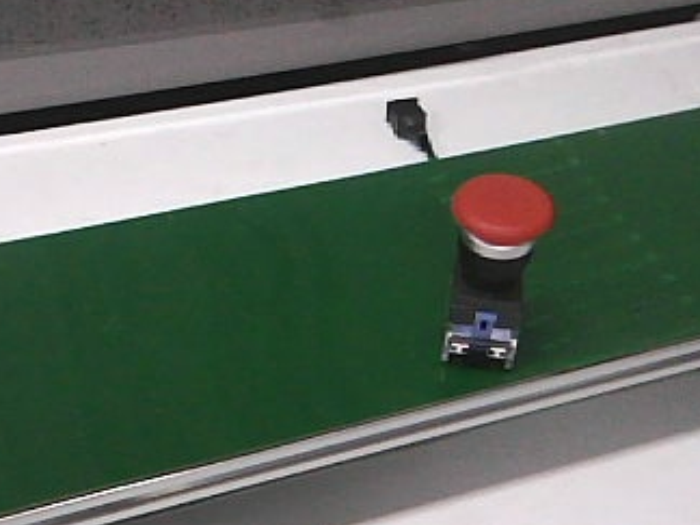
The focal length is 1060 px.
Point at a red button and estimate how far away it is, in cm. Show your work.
Location: (500, 208)
Opposite edges: (452, 209), (554, 209)
Span in pixels = 554 − 452 = 102 px
True span ≈ 3.8 cm
Depth = focal length × true span / span in pixels = 1060 × 3.8 / 102 = 39.5 cm
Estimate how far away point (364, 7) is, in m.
0.672
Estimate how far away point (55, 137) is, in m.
0.649
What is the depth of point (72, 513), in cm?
39.1
